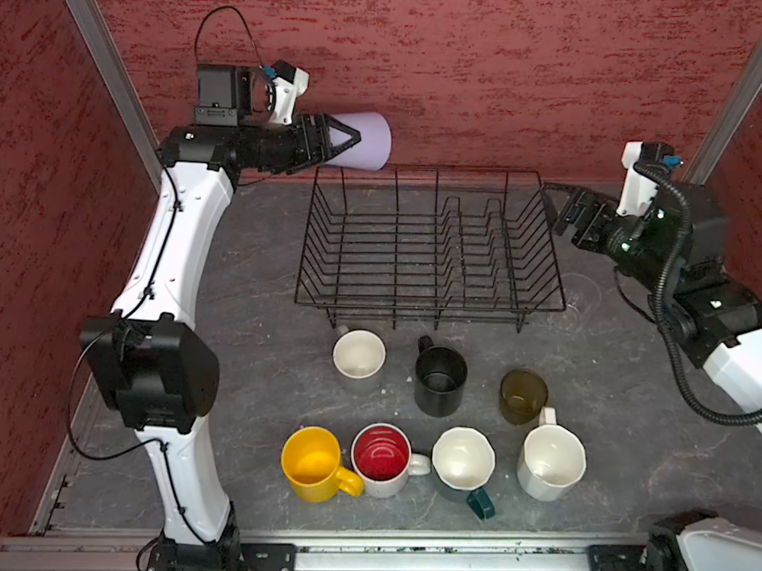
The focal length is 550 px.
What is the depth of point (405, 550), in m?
0.786
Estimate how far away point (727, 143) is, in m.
1.157
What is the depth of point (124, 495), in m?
0.821
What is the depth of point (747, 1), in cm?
95.3
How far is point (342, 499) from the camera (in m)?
0.818
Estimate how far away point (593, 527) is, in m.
0.800
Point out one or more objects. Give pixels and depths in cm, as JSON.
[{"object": "white mug green handle", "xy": [464, 456], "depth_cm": 81.8}, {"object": "black mug", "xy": [440, 372], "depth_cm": 91.3}, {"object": "white mug grey outside", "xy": [356, 352], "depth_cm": 90.9}, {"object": "yellow mug", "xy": [311, 457], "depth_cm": 84.0}, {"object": "aluminium front rail", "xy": [52, 569], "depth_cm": 76.6}, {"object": "white mug red inside", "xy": [383, 455], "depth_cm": 85.6}]
